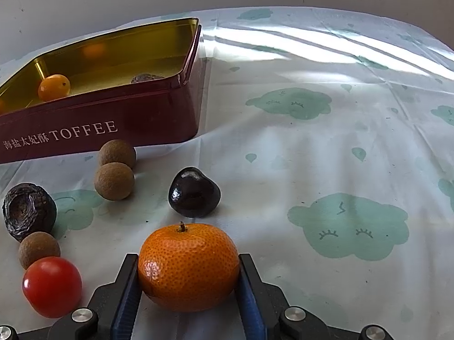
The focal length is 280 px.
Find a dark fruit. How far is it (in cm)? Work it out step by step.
Pixel: (193, 196)
Edge pixels: (174, 179), (211, 211)
Apparent size = sqrt((211 - 174)^2 + (211 - 179)^2) = 49 px
Real size: about 2.6 cm
Distance from the camera = focal length * real size / apparent size = 280 * 2.6 / 49 = 14.9 cm
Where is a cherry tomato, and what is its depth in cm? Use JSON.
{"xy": [52, 280], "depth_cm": 11.4}
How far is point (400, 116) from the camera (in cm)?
18.2
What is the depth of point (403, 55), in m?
0.265
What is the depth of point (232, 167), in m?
0.175
